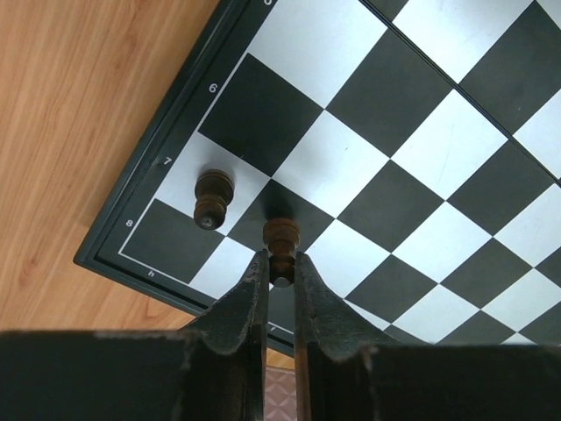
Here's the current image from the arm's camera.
depth from camera for the spot at 372,98
Answer in a sentence. In this image, the depth of the spot at 372,98 is roughly 14.4 centimeters.
The spot at 525,259 closer than the spot at 273,59? (yes/no) no
How far does the spot at 525,259 sit from the spot at 334,73? Answer in a sentence. The Euclidean distance from the spot at 334,73 to the spot at 525,259 measures 14.0 centimeters.
What is the depth value of the spot at 181,35? Answer in a sentence. Looking through the camera, the spot at 181,35 is about 14.8 centimeters away.
